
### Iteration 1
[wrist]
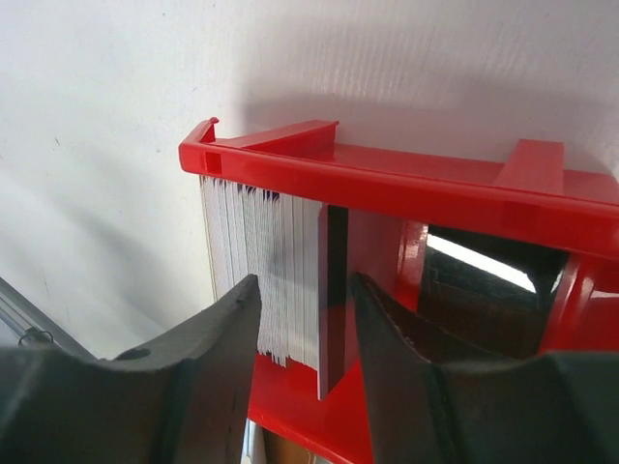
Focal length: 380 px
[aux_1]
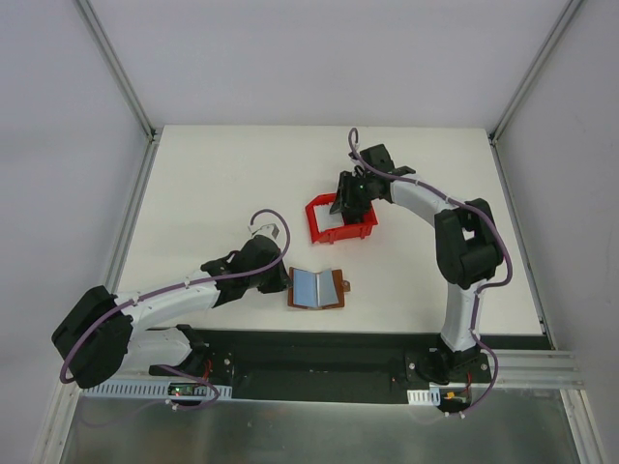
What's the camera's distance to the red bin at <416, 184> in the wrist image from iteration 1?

About 3.2 inches.

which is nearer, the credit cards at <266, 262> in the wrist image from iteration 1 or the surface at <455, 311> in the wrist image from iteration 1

The credit cards at <266, 262> in the wrist image from iteration 1.


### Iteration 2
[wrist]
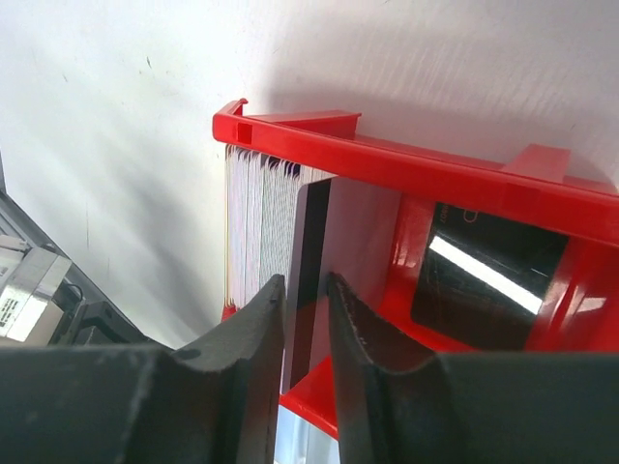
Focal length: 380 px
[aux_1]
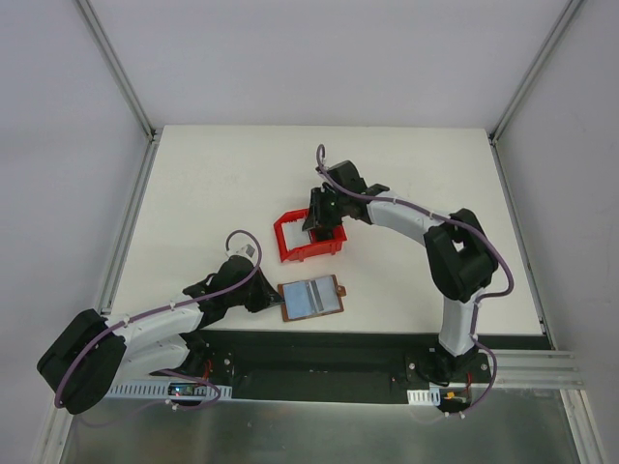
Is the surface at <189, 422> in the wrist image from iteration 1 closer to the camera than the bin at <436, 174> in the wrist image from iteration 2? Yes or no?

Yes.


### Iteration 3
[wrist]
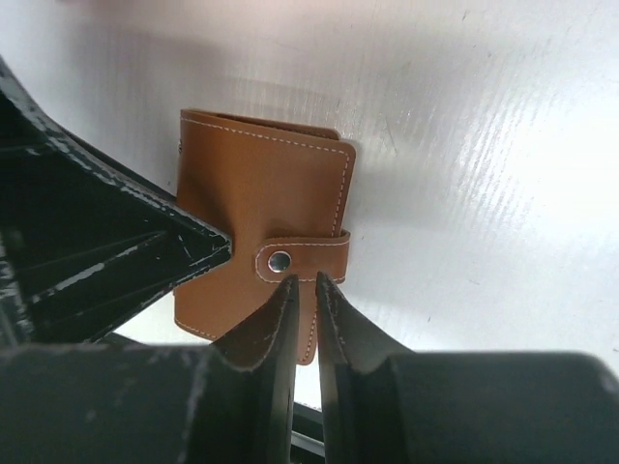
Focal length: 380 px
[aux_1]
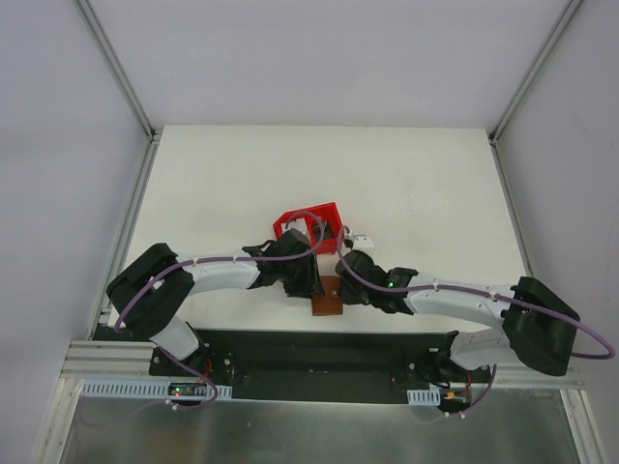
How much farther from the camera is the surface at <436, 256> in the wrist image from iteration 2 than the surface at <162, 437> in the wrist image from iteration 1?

4.8 inches.

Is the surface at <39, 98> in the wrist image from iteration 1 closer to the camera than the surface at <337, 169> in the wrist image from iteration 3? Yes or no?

No.

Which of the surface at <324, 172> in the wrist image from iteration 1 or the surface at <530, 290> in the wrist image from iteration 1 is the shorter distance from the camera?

The surface at <324, 172> in the wrist image from iteration 1.

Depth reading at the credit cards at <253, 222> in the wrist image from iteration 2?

About 6.3 inches.

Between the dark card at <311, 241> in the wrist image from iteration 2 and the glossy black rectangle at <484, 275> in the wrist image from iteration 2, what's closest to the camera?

The dark card.

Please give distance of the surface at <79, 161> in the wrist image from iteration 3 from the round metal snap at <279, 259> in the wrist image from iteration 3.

About 3.2 inches.

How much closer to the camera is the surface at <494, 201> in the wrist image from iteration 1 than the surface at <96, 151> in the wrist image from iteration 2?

10.7 inches.

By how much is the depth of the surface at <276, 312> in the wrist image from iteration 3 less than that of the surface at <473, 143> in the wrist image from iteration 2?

2.3 inches.

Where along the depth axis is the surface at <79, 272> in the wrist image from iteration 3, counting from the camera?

About 4.6 inches.

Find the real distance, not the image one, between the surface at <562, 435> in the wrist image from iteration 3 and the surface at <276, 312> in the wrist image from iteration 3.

About 3.1 inches.

